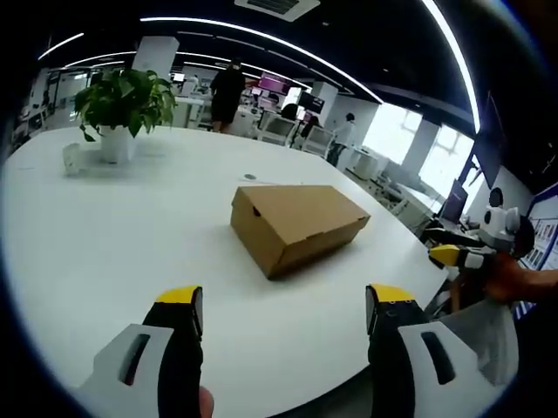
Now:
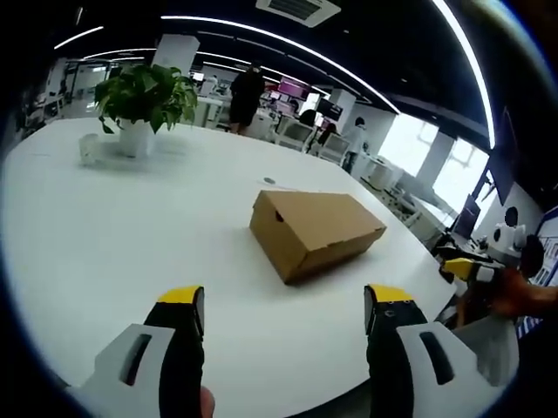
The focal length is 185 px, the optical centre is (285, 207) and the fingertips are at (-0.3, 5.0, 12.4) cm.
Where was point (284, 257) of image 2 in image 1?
[265, 252]
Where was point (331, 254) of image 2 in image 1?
[311, 247]
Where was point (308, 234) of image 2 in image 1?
[287, 227]
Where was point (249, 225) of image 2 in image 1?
[230, 222]
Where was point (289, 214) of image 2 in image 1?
[267, 209]
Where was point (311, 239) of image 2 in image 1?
[289, 233]
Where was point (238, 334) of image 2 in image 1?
[225, 333]
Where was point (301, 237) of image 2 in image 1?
[278, 231]
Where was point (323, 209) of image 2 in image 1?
[303, 201]
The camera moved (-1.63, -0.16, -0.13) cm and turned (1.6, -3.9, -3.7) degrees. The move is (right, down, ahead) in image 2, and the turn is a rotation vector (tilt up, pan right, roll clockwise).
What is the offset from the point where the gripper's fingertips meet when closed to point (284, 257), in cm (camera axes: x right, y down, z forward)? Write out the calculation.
Match in image 1: (265, 252)
Lens distortion: small
Corrected for the turn = (265, 252) rotated by (-1.6, 3.9, 3.7) degrees = (275, 256)
Disparity in x = 275 − 284 = -9 px, too small to triangulate
Estimated depth ≈ 28.7 cm
Right of the camera ≈ -0.2 cm
Down from the camera ≈ 7.9 cm
From the fingertips = (right, down, depth) − fingertips = (-0.2, 7.9, 28.7) − (-0.3, 5.0, 12.4) = (0.1, 2.9, 16.3) cm
Between the fingers? no
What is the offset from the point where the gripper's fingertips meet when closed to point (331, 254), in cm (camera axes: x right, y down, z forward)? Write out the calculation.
Match in image 1: (311, 247)
Lens distortion: small
Corrected for the turn = (311, 247) rotated by (-1.6, 3.9, 3.7) degrees = (321, 255)
Disparity in x = 321 − 331 = -10 px
Pixels from centre = 321 − 285 = 36 px
Depth = (focal length × move right − pixels from centre × move ahead) / disparity = (185 × (-1.63) − 36 × (-0.13)) / (-10) = (-301.55 − (-4.68)) / (-10) = -296.87 / (-10) = 29.7 cm
Right of the camera ≈ 7.7 cm
Down from the camera ≈ 7.9 cm
From the fingertips = (right, down, depth) − fingertips = (7.7, 7.9, 29.7) − (-0.3, 5.0, 12.4) = (8.0, 2.9, 17.3) cm
Between the fingers? no
